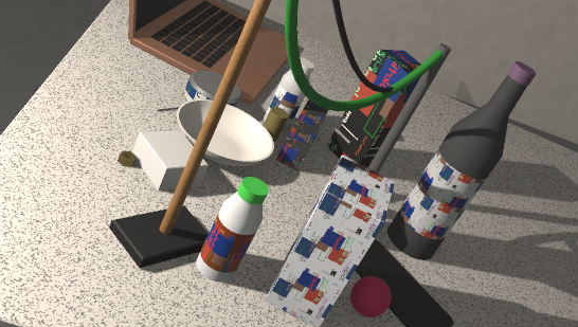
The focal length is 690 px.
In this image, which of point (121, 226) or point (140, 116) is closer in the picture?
point (121, 226)

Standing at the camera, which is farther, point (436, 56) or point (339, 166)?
point (436, 56)

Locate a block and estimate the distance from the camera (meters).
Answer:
(165, 158), 0.855 meters

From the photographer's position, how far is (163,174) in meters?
0.845

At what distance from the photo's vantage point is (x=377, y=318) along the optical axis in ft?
2.727

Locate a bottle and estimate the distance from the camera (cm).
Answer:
(233, 231), 73.2 cm

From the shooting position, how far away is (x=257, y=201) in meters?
0.722

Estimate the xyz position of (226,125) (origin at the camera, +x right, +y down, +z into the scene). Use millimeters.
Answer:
(-93, -56, 1030)

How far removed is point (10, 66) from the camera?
216.8cm

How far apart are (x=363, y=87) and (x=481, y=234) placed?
30.6 centimetres

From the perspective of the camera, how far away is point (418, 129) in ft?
4.399

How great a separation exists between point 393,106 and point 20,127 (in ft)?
1.685

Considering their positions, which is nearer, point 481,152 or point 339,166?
point 339,166

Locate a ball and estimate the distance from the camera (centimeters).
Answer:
(371, 296), 79.5 centimeters

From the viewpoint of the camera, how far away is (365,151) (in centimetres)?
107.2

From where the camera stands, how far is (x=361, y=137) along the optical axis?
3.526 feet

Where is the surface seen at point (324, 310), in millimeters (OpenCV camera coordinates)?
(39, 162, 761)

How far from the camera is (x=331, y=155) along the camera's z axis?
111.3 cm

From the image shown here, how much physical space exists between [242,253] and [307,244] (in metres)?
0.077

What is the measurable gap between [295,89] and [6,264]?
0.523 m

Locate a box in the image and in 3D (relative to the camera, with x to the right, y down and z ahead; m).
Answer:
(302, 135), at (0.020, -0.041, 1.022)
